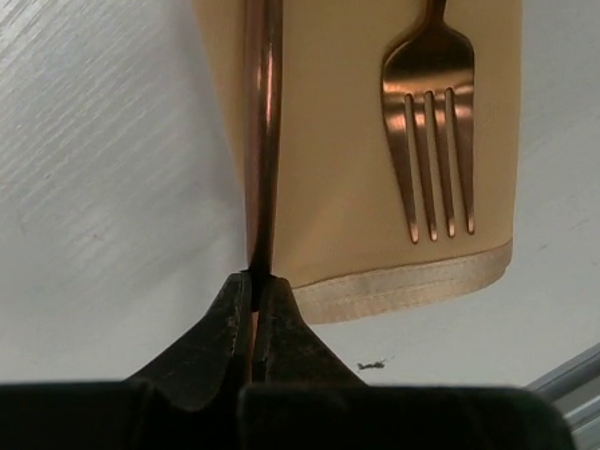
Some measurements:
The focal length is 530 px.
(1) i need the depth for the fork at pixel column 430, row 174
I need it in millimeters. Format: JSON
Solution: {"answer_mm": 157}
(2) depth check: the plain utensil at pixel column 264, row 99 vs the spot at column 190, row 263, which is farther
Format: JSON
Solution: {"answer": "spot at column 190, row 263"}
(3) Depth to the spot at column 343, row 382, please. I need it in millimeters. Format: JSON
Solution: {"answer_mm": 76}
(4) Judging by depth only, is the spot at column 85, row 227 nearer to the viewer than the spot at column 517, row 210? Format: JSON
Solution: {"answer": true}
(5) I'm wondering how far the spot at column 343, row 382 is from the fork at pixel column 430, row 174. I need it in millimeters. Format: JSON
Solution: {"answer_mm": 95}
